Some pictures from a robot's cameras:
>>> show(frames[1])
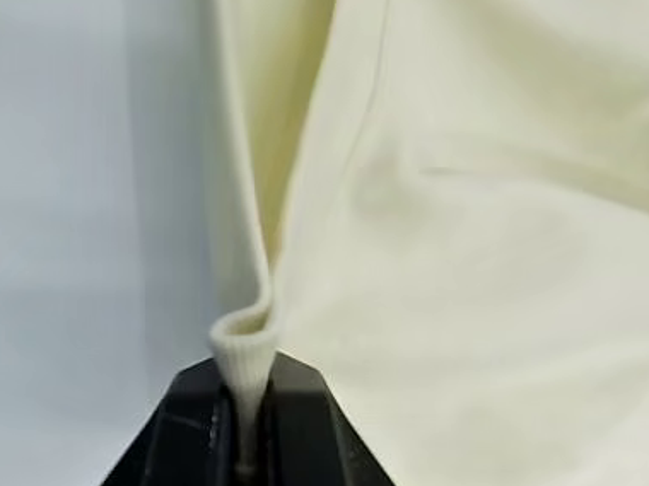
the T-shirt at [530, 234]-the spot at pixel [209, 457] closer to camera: spot at pixel [209, 457]
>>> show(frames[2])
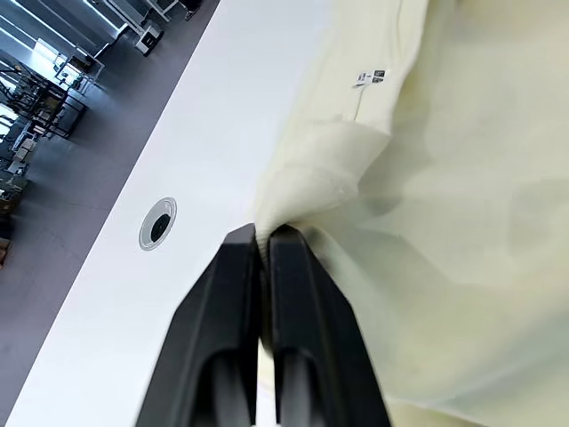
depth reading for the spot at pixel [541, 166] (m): 0.119
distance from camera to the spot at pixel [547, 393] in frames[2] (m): 0.092
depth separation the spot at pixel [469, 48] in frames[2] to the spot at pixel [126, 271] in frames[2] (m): 0.131
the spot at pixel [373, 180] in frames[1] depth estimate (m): 0.132
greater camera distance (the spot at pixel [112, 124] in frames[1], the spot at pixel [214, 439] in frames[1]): spot at pixel [112, 124] in frames[1]
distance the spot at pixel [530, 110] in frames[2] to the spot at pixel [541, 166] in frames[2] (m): 0.033
